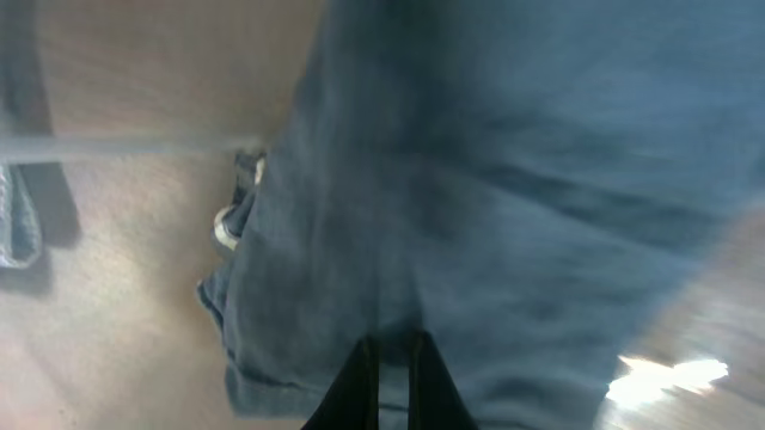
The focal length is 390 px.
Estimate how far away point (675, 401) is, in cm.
14.2
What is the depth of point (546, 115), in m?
0.120
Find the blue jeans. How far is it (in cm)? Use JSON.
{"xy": [538, 179], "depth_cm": 12.4}
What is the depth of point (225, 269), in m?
0.175
